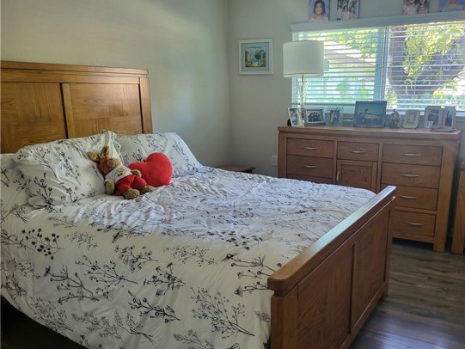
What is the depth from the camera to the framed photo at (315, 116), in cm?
419.7
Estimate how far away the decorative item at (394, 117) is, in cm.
380.5
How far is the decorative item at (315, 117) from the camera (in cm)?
419.7
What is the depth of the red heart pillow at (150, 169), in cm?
263.8
